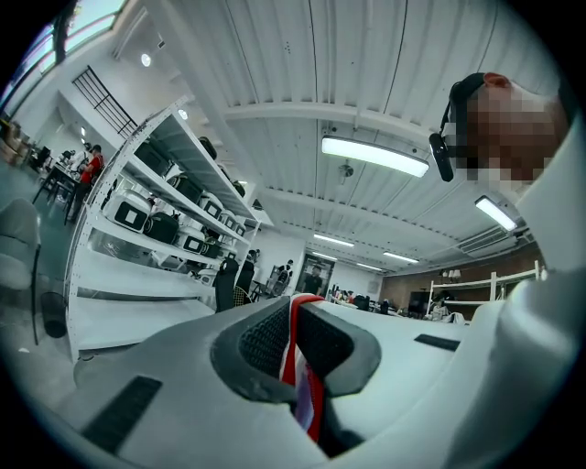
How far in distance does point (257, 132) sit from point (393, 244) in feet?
14.86

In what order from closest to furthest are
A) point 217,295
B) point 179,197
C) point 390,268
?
point 179,197, point 217,295, point 390,268

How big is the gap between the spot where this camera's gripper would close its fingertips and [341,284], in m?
6.26

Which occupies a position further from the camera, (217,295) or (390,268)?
(390,268)

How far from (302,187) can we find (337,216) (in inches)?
49.02

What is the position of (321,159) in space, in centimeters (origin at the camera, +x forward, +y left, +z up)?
(196.2, -47.4, 111.6)

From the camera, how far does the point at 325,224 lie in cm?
415.8

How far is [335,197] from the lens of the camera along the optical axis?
106.99 inches

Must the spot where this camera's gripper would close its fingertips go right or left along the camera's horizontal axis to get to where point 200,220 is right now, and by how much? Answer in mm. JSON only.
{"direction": "left", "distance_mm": 1188}

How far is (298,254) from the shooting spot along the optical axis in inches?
221.08

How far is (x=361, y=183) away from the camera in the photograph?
83.43 inches

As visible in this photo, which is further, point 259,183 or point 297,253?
point 297,253

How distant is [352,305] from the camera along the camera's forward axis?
13.964 feet

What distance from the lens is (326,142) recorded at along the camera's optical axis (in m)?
1.27

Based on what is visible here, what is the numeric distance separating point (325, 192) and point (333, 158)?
0.90 m

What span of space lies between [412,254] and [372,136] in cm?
450.1

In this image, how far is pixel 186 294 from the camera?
3.696ft

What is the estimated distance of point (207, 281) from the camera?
169.3cm

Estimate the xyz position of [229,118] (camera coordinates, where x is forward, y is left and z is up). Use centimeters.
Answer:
(142.7, 81.4, 149.9)

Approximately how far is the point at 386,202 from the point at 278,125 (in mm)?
2282

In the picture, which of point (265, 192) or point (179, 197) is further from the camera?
point (265, 192)

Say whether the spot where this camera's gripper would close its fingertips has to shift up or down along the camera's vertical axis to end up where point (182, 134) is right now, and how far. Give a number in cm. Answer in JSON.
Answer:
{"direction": "up", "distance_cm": 81.5}

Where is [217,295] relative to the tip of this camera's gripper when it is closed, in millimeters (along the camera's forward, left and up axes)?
(964, 658, -509)

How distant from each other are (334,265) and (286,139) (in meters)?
5.34

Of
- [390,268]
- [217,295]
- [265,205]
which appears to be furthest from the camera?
[390,268]

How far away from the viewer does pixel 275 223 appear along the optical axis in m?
4.74

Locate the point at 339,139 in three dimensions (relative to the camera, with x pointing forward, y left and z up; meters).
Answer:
(1.193, -0.483, 0.928)
